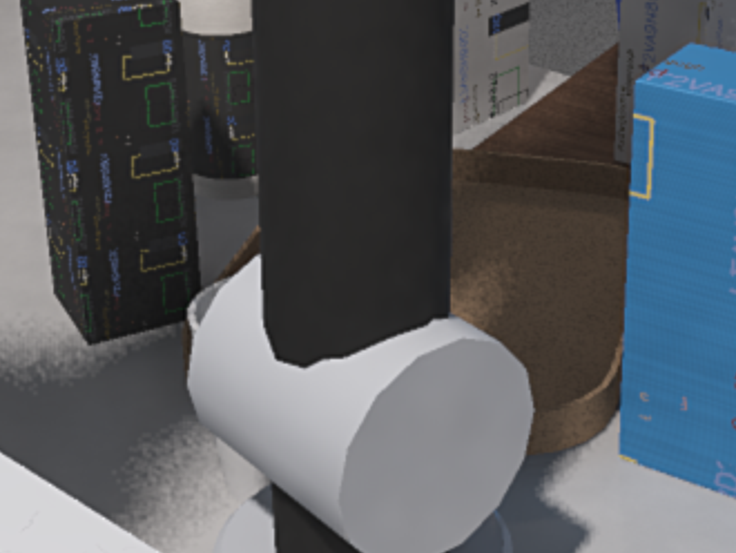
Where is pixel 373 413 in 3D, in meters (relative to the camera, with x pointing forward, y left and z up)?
(0.660, -0.002, -0.052)

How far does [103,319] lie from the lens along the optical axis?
985 millimetres

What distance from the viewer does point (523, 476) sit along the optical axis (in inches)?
34.13

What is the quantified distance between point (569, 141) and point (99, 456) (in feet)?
1.532

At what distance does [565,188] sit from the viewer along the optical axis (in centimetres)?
113.7

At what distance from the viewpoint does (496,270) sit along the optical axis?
1044 millimetres

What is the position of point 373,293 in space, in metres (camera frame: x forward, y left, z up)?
(0.665, -0.002, -0.006)

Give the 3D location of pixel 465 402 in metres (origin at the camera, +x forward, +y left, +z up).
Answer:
(0.690, -0.039, -0.050)

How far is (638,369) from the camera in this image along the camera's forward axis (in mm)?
846

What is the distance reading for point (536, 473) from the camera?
86.8 cm

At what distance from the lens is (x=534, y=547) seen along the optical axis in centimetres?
81.7

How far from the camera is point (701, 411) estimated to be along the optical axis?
2.738 feet

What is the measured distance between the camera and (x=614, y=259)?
3.453 feet
